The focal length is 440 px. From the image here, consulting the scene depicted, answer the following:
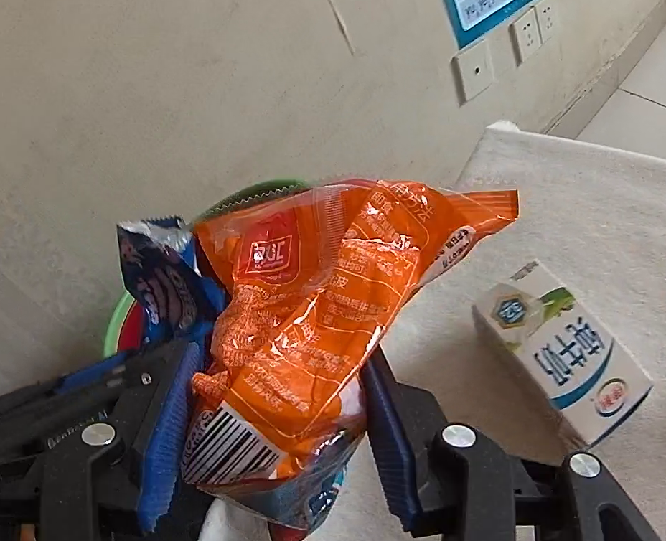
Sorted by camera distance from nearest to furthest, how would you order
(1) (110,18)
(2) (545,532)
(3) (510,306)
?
(2) (545,532), (3) (510,306), (1) (110,18)

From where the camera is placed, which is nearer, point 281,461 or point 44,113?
point 281,461

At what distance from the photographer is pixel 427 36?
58.3 cm

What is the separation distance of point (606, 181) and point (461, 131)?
0.447 metres

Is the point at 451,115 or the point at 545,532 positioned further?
the point at 451,115

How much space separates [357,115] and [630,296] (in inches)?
17.42

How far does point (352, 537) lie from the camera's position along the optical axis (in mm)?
221

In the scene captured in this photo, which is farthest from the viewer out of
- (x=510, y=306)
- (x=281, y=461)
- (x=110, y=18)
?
(x=110, y=18)

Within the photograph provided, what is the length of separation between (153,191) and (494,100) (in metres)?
0.611

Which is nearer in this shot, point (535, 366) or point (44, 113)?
point (535, 366)

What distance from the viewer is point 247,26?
43.9 cm

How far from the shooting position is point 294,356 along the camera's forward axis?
0.098 m

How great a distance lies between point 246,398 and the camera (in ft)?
0.298

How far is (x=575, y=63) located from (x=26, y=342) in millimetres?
1192

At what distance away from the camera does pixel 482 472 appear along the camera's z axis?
2.73 inches

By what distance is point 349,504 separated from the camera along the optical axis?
23.4 centimetres

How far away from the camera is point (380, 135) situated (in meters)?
0.627

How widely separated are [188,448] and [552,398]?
18.2cm

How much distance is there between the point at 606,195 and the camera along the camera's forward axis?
0.302m

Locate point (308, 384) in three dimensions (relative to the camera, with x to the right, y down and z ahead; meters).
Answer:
(-0.005, 0.025, 0.095)

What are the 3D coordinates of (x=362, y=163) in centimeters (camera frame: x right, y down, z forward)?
(4.4, -15.5, 63.4)

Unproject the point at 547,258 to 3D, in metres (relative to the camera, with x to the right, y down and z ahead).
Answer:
(0.155, -0.007, 0.292)

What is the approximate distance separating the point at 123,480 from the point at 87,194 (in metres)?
0.455
